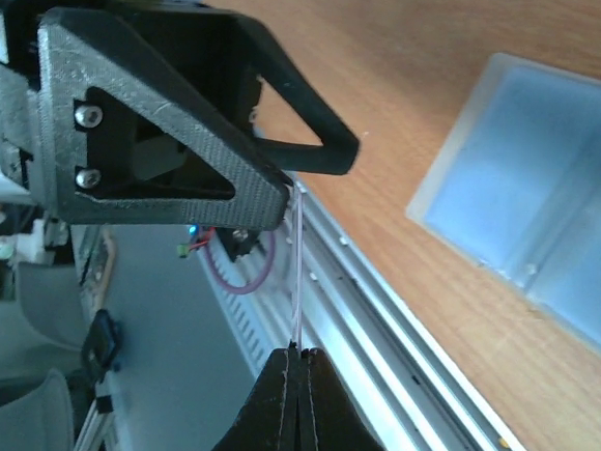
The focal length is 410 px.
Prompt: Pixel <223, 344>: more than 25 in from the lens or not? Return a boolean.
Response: false

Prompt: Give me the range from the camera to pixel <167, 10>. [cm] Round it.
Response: 14 cm

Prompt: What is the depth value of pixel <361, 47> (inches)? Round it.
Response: 12 in

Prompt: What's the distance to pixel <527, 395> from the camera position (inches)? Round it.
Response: 8 in

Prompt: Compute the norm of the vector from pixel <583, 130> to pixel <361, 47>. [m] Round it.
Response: 0.17 m

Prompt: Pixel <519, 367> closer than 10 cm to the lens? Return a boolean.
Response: false

